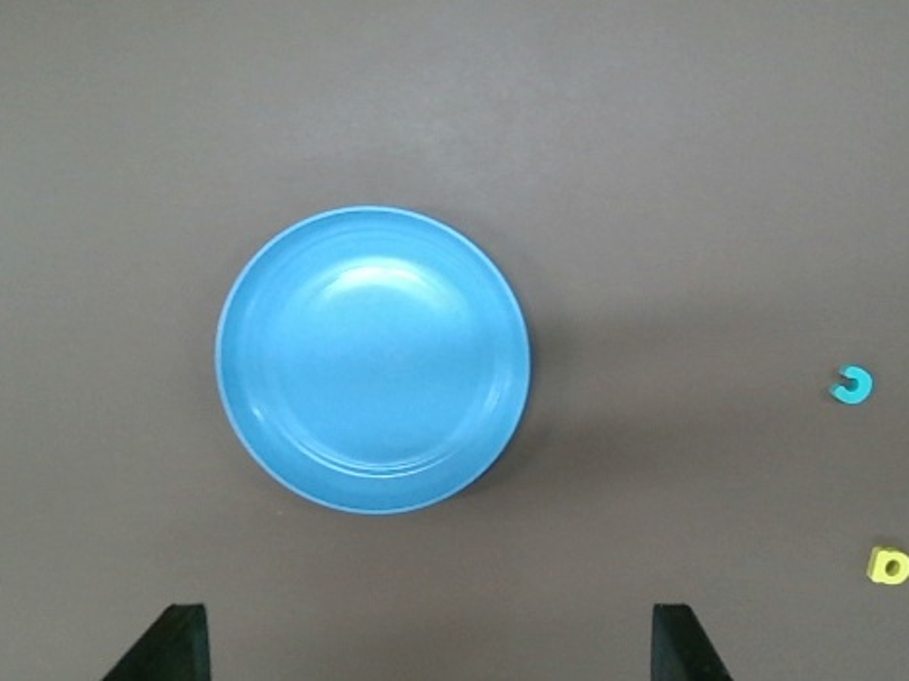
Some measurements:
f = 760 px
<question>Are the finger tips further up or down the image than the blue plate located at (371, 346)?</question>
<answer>In the image, the finger tips appear further down.</answer>
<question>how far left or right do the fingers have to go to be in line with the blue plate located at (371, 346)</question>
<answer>It comes to 6.1 cm left.</answer>
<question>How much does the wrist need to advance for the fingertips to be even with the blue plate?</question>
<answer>About 33.1 cm.</answer>
